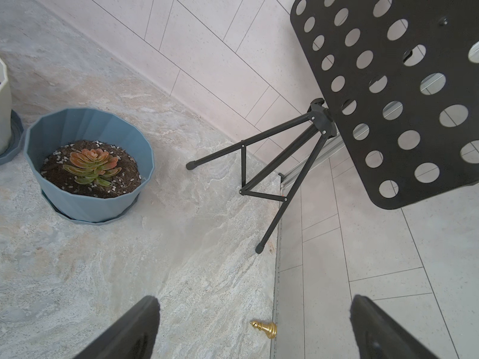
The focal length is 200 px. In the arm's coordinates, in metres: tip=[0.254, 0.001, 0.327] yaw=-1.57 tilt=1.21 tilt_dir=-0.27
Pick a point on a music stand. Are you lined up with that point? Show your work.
Music stand: pixel (411, 93)
Spot straight below the gripper: (130, 340)
Error right in the image ~ 0.170 m
Error up in the image ~ 0.228 m
Image right, in the arm's axes = (cos(yaw), sin(yaw)) = (cos(-1.57), sin(-1.57)) = (0.001, -1.000)
Image up, in the arm's axes = (-sin(yaw), cos(yaw)) = (1.000, 0.001)
Move = error right * image right + error up * image up = 0.170 * (0.001, -1.000) + 0.228 * (1.000, 0.001) = (0.228, -0.170) m
Target = tip + move = (0.254, 0.001) + (0.228, -0.170) = (0.482, -0.169) m
Length of the move = sqrt(0.228**2 + (-0.170)**2) = 0.284 m
Lined up (within 0.02 m)? 0.284 >= 0.02, so no
